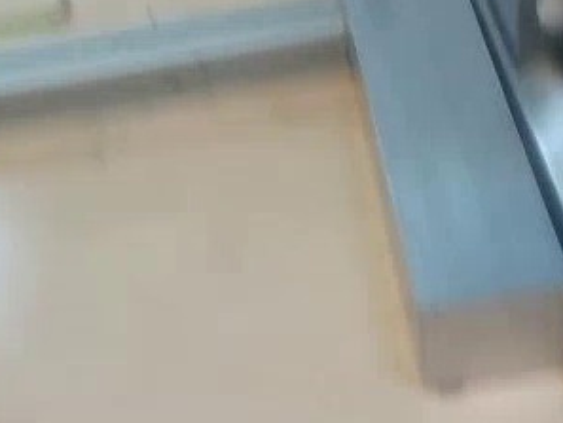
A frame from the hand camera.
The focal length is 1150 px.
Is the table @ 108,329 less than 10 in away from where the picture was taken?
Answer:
No
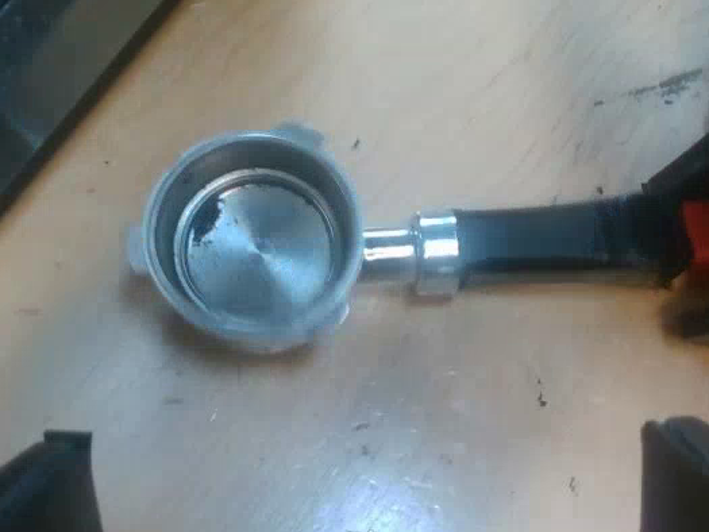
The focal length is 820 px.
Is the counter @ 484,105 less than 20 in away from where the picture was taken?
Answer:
Yes
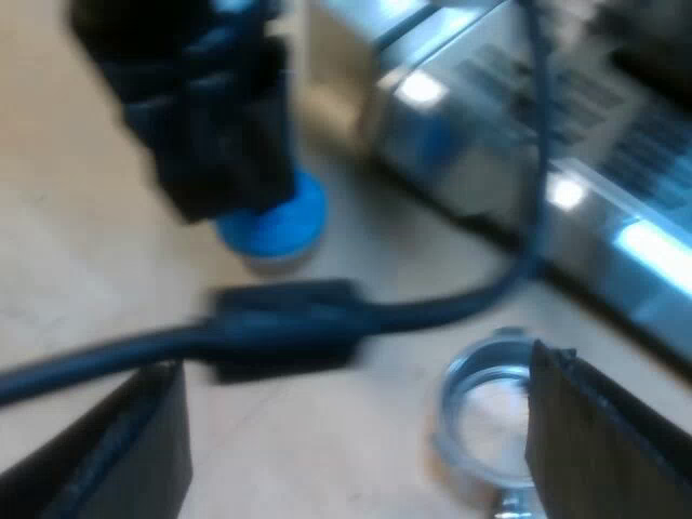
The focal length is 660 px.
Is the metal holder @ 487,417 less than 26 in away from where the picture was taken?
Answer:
Yes
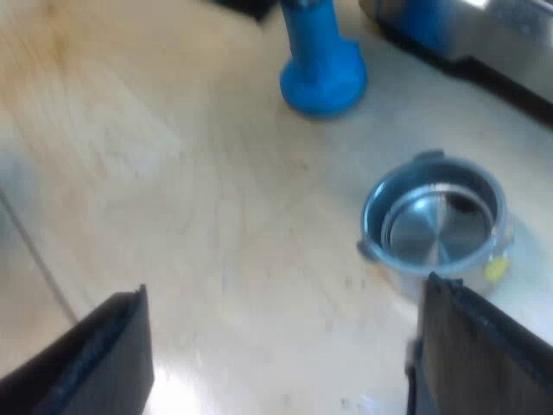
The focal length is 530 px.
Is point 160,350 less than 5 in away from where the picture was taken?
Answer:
No
